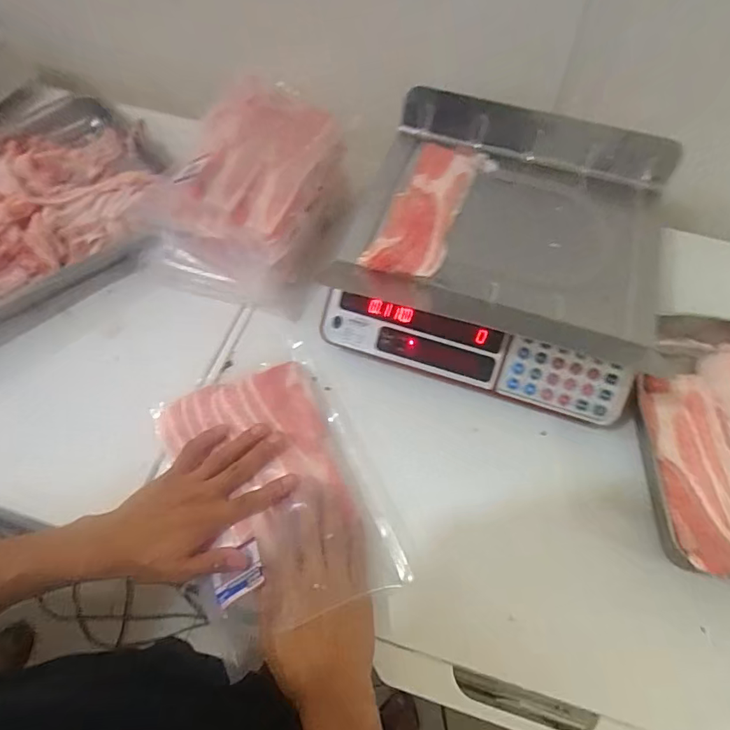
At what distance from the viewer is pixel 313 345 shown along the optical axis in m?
0.592

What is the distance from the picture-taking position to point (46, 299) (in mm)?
623

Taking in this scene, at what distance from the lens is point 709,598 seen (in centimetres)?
47.8

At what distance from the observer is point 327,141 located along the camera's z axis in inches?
25.29

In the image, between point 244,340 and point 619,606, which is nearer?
point 619,606

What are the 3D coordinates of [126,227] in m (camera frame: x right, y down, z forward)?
(-0.314, -0.180, 0.640)

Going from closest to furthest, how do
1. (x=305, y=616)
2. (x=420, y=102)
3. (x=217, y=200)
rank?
1. (x=305, y=616)
2. (x=217, y=200)
3. (x=420, y=102)

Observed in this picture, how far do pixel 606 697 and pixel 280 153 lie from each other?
2.246 ft

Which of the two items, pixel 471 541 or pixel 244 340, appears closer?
pixel 471 541

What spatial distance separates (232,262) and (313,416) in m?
0.226

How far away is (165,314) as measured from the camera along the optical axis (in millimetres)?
626

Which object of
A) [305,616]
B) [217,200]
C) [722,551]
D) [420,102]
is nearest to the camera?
[305,616]

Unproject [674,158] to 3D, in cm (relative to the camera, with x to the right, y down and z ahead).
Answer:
(37.1, -24.8, 58.3)

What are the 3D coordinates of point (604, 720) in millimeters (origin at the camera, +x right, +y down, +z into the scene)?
(215, 320, 438)

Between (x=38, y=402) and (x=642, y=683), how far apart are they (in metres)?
0.704

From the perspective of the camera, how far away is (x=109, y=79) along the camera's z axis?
2.875 ft

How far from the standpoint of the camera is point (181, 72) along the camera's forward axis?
790 mm

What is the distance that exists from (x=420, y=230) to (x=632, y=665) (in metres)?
0.483

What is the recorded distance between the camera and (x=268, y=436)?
19.84 inches

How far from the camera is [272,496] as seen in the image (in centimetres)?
48.6

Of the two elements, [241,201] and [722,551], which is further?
[241,201]

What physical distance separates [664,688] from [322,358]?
46.7 cm

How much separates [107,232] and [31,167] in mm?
149
